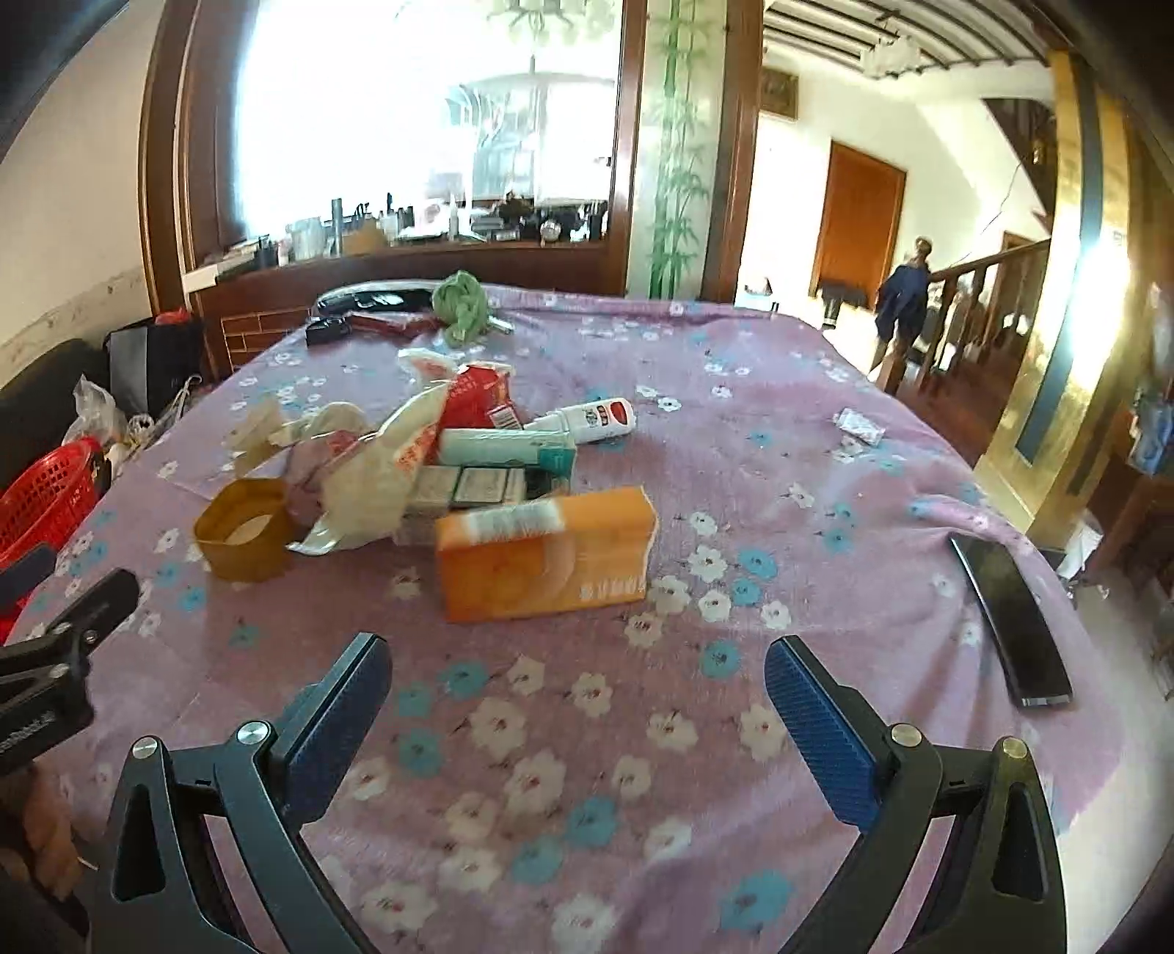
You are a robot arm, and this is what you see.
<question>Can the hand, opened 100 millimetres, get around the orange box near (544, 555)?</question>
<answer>yes</answer>
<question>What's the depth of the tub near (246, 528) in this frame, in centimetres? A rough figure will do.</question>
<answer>24 centimetres</answer>
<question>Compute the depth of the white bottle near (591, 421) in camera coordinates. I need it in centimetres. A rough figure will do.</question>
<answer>34 centimetres</answer>
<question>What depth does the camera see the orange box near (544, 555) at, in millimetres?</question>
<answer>207 millimetres</answer>
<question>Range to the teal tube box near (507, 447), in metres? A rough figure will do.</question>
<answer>0.25 metres</answer>
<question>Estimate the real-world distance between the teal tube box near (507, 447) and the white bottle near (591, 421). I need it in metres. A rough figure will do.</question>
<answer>0.11 metres</answer>
